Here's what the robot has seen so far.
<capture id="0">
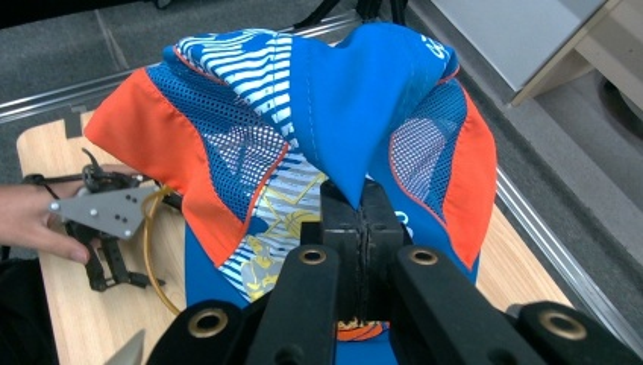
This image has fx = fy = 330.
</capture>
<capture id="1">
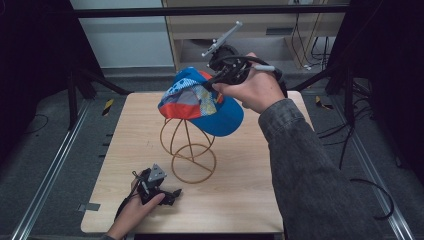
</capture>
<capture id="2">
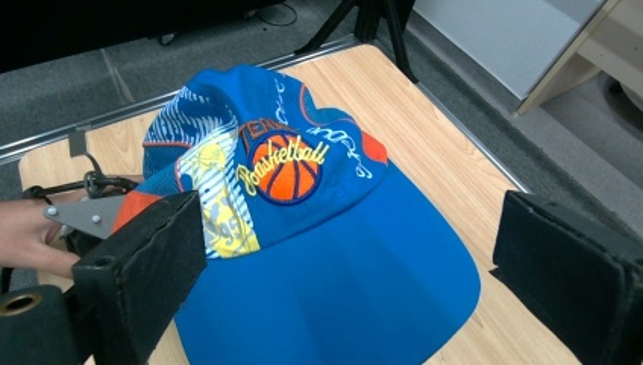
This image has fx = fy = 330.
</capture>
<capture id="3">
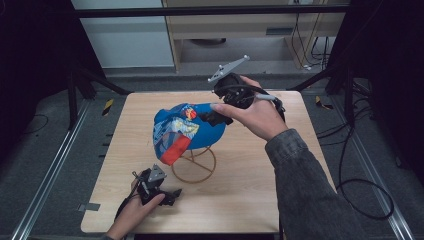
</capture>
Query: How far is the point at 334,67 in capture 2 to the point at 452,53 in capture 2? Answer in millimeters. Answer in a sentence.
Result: I'd say 1206 millimeters.
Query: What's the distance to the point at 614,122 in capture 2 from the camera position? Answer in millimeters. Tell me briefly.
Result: Roughly 1459 millimeters.
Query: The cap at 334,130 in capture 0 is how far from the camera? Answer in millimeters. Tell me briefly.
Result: Looks like 97 millimeters.
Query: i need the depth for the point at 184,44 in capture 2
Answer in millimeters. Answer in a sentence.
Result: I'd say 1501 millimeters.
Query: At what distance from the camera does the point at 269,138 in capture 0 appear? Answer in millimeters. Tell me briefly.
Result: About 120 millimeters from the camera.
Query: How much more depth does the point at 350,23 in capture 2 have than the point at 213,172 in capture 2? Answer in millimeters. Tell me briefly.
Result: Roughly 1603 millimeters farther from the camera.
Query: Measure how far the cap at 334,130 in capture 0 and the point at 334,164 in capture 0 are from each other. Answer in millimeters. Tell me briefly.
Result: Around 11 millimeters, point to point.
